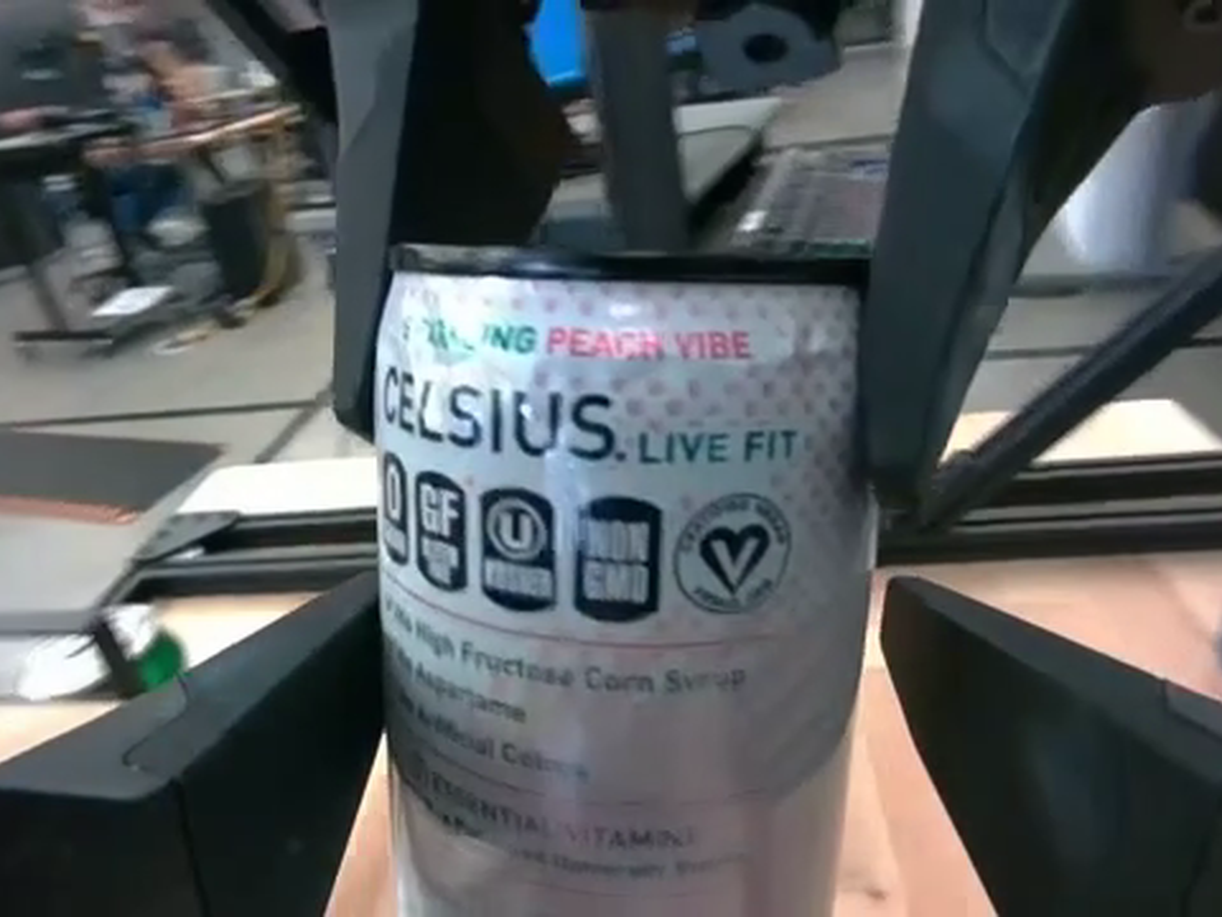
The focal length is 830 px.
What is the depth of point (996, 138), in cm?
6.9
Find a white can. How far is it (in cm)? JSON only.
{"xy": [630, 520], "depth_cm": 7.0}
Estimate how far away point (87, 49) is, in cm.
349.5
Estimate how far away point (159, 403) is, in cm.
315.4
